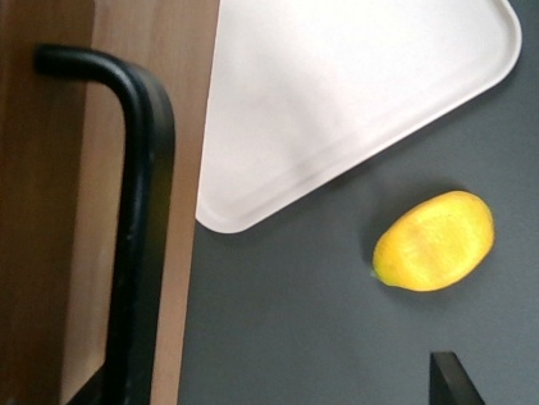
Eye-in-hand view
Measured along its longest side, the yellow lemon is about 3.3 inches.
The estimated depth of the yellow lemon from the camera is 12.3 inches.
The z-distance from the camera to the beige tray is 14.1 inches.
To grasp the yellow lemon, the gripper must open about 2.1 inches.
